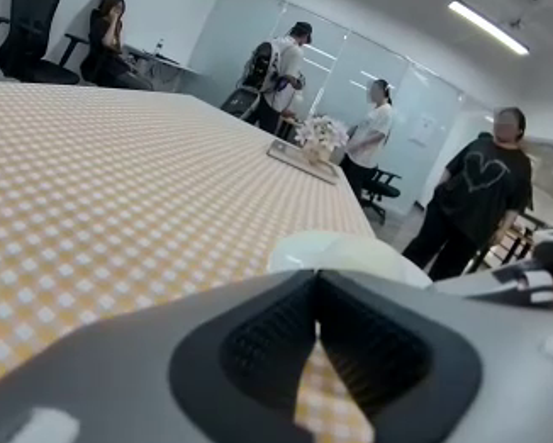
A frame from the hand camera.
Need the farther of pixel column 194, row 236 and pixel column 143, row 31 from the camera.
pixel column 143, row 31
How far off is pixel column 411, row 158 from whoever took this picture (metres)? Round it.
3.5 m
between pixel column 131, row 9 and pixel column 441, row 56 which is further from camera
pixel column 441, row 56
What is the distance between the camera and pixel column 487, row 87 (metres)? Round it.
2.8 m
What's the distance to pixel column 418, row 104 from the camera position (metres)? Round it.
3.1 m
